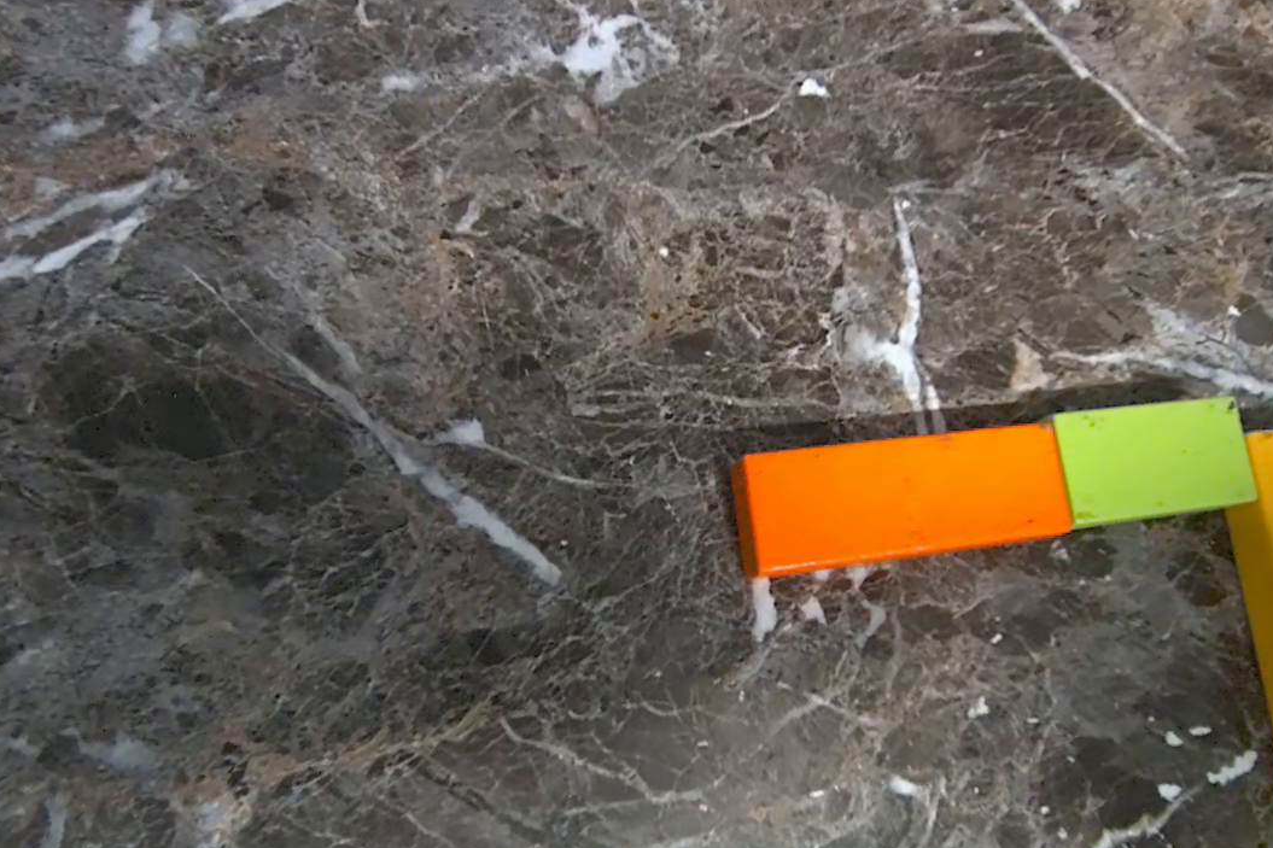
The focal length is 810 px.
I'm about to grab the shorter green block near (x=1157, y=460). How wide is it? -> Roughly 1.2 in
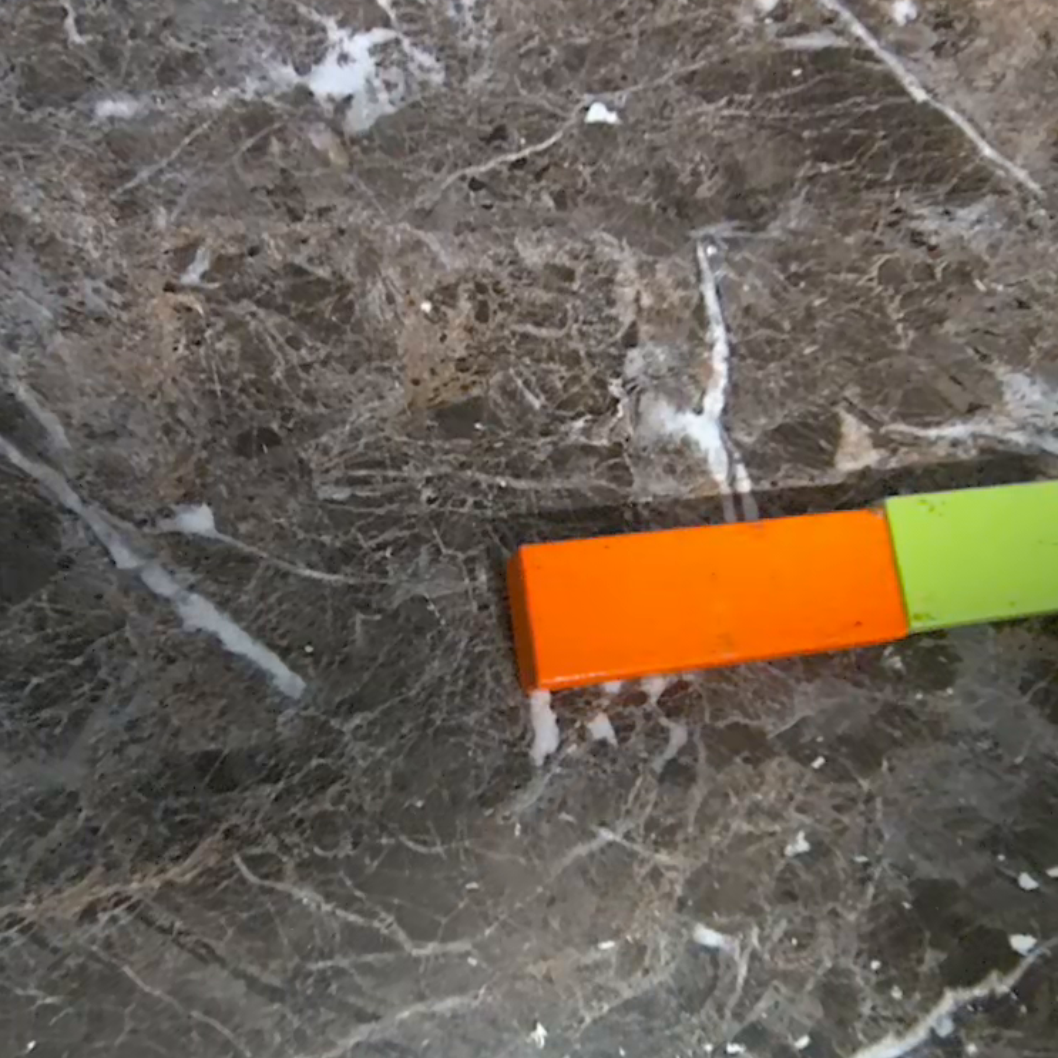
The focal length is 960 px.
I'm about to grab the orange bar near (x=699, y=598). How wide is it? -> Roughly 1.1 in
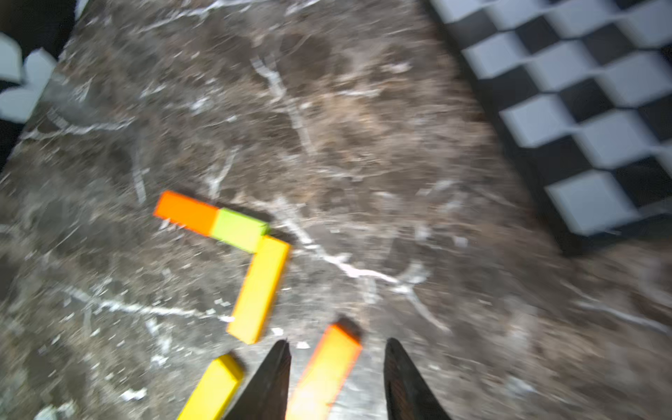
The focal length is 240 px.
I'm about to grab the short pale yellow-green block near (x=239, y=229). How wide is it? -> Roughly 1.2 in
